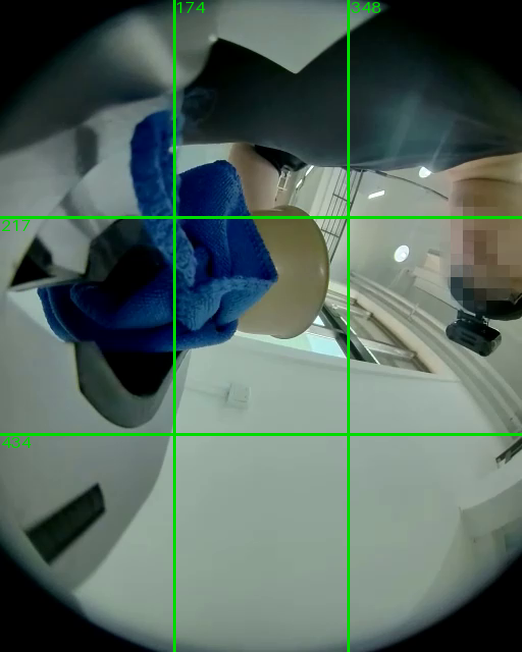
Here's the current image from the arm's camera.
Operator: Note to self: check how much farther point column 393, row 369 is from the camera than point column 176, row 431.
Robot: ~81.7 cm
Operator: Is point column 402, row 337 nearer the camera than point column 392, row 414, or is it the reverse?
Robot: point column 392, row 414
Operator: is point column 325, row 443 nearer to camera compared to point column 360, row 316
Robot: yes
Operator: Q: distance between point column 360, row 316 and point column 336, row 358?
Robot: ~238.8 cm
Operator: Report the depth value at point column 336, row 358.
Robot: ~101.6 cm
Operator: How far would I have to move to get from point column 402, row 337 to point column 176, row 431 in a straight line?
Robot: ~355.2 cm
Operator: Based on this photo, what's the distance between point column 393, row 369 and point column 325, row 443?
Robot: ~122.5 cm
